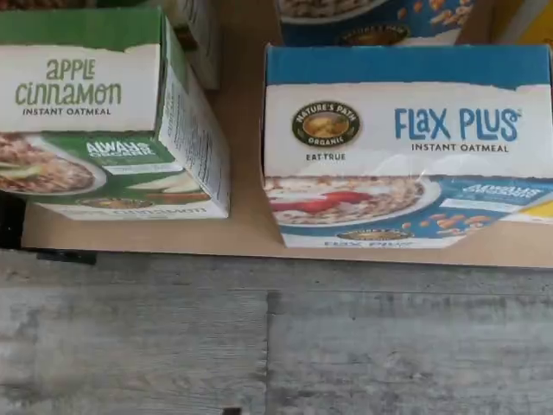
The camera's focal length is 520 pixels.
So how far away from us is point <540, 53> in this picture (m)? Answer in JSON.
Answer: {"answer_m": 0.225}
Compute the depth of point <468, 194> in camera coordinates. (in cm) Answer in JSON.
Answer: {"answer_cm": 24.1}
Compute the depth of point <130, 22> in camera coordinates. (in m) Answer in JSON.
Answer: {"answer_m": 0.239}
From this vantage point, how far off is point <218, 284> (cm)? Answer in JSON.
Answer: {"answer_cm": 50.0}
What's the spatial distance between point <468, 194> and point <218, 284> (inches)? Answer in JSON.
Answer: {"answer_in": 12.1}
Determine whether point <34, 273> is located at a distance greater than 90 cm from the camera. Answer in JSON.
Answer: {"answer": false}
